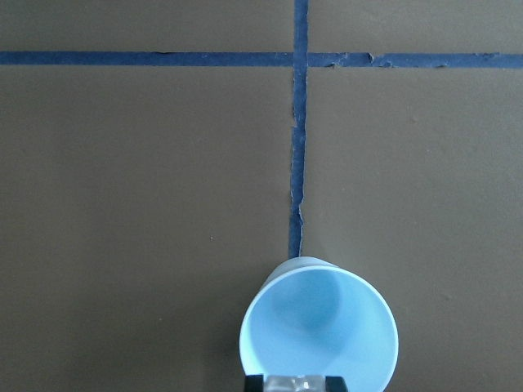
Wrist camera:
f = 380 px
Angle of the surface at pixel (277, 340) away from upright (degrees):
12
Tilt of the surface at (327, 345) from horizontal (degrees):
73
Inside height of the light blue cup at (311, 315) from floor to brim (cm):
7.5
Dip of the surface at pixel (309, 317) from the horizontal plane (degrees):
11
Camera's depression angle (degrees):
87
